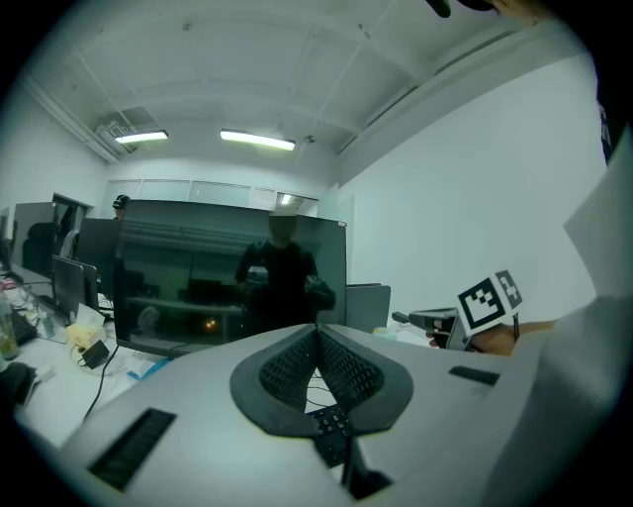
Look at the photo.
> What's the depth to the point at <191, 254>?
Estimated at 29.6 cm.
> Locate a monitor and estimate the distance from the camera (centimetres).
<232, 282>, 32.5 cm
